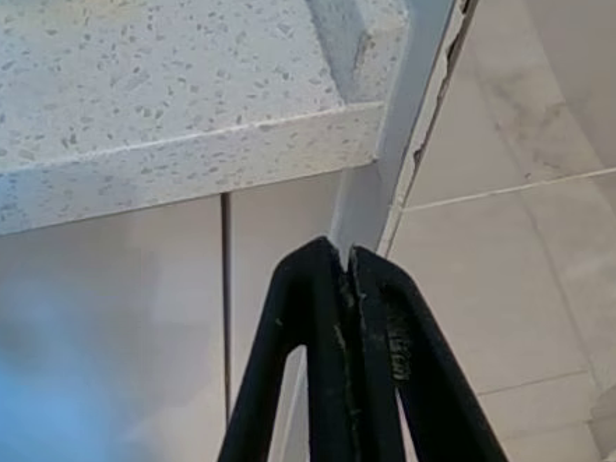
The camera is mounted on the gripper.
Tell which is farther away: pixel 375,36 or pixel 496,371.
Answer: Pixel 496,371
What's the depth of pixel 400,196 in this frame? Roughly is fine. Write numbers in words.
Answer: Thirty-five centimetres
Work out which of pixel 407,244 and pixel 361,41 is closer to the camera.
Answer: Pixel 361,41
